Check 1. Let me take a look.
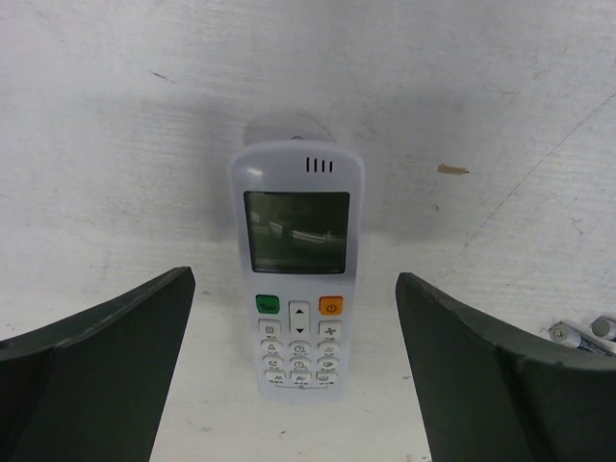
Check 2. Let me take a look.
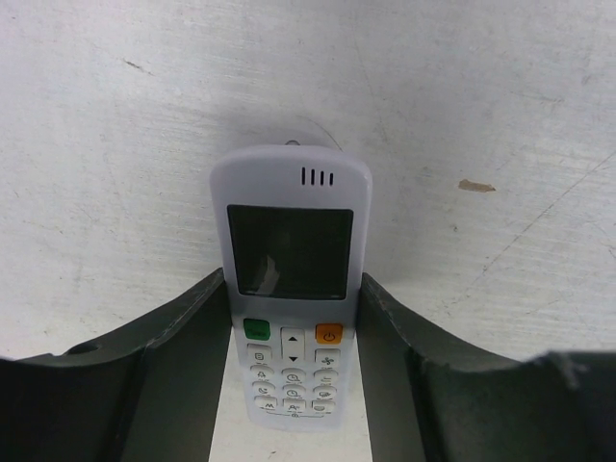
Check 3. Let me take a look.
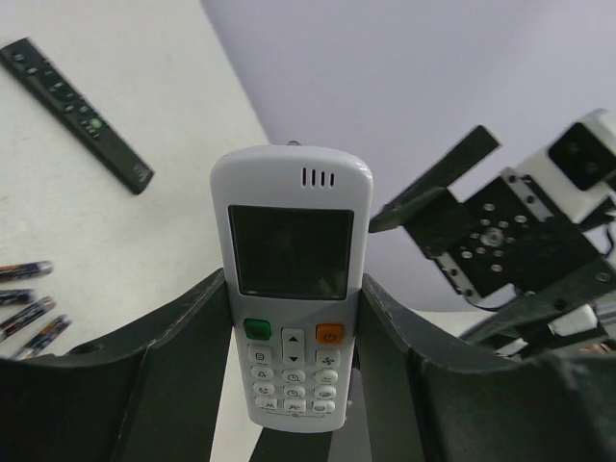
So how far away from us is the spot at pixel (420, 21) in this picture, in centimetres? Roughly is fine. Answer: 68 cm
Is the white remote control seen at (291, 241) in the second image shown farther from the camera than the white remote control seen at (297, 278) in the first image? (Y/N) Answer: N
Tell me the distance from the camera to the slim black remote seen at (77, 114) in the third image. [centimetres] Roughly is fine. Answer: 33 cm
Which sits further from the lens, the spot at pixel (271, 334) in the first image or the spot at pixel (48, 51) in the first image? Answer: The spot at pixel (271, 334) in the first image
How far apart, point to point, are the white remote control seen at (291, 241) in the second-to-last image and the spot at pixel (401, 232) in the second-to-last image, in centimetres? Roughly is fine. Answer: 4 cm
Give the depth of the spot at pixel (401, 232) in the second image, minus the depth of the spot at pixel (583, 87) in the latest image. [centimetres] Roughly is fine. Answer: -52 cm
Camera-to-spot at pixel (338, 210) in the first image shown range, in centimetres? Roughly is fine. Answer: 13 cm
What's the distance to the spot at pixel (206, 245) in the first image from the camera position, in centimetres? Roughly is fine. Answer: 17 cm
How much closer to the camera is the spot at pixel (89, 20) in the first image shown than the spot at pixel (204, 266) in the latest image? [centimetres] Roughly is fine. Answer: 32 cm
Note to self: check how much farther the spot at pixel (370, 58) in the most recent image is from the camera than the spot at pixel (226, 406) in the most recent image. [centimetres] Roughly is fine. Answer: 33 cm
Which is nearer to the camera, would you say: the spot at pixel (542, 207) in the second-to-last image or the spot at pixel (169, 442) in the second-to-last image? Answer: The spot at pixel (169, 442) in the second-to-last image
